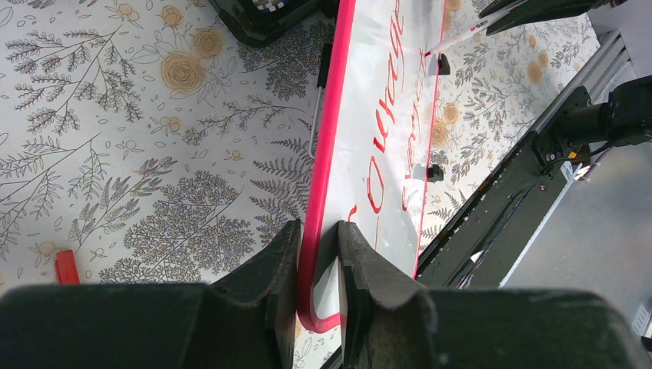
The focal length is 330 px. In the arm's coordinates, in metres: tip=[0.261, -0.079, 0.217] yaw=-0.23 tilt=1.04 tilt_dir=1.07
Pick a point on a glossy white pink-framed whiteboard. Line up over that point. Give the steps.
Glossy white pink-framed whiteboard: at (367, 188)
Going straight down, the gripper lands at: (322, 229)
Offset right in the image: about 0.035 m
Offset up in the image: about 0.022 m
Image right, in the arm's axes = (cos(yaw), sin(yaw)) = (cos(-0.23), sin(-0.23)) = (0.974, -0.228)
Image up, in the arm's axes = (-sin(yaw), cos(yaw)) = (0.228, 0.974)
Move = offset right * image right + offset up * image up = 0.035 * (0.974, -0.228) + 0.022 * (0.228, 0.974) = (0.039, 0.013) m
Goal = tip + move = (0.261, -0.079) + (0.039, 0.013) = (0.300, -0.066) m
Length of the move = sqrt(0.039^2 + 0.013^2) = 0.041 m
Already lined up (within 0.02 m)? 0.041 >= 0.02, so no
